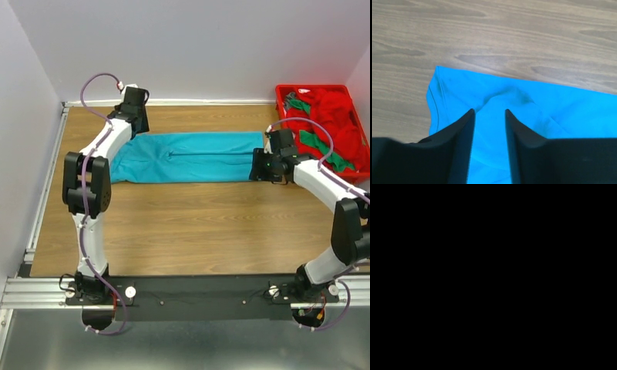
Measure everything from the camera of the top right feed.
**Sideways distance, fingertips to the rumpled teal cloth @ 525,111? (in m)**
right 0.053m

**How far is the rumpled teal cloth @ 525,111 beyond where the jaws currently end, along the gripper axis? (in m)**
0.049m

